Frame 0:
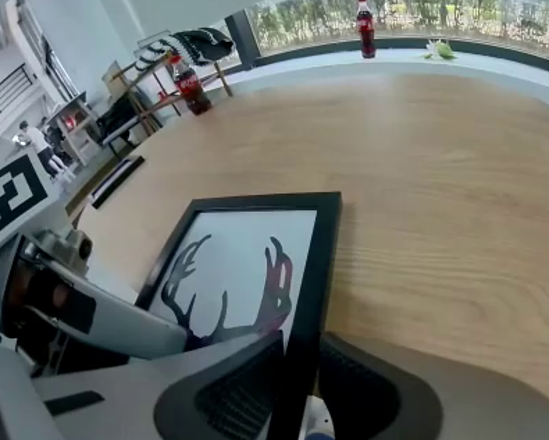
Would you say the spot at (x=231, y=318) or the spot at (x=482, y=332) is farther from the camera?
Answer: the spot at (x=231, y=318)
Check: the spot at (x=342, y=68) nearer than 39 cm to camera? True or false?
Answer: false
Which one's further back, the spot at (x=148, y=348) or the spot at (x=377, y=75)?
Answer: the spot at (x=377, y=75)
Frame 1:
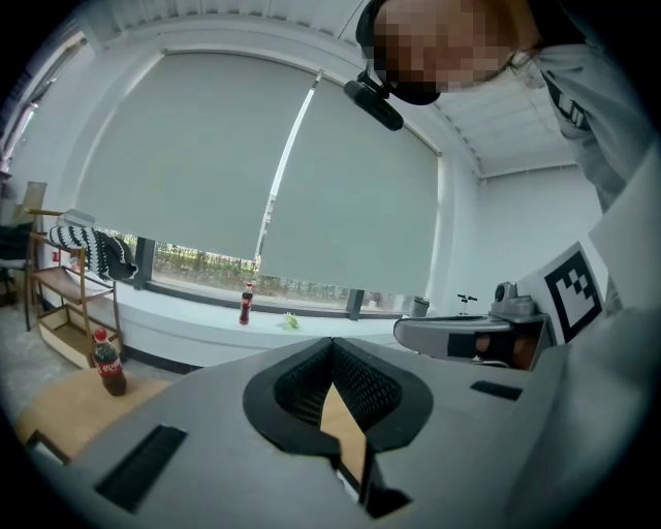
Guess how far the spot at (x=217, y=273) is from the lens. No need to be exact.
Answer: 102 cm
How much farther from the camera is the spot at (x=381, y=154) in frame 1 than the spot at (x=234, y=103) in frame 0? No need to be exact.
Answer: 84 cm
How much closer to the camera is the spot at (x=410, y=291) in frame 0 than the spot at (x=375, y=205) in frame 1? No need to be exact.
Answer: 124 cm
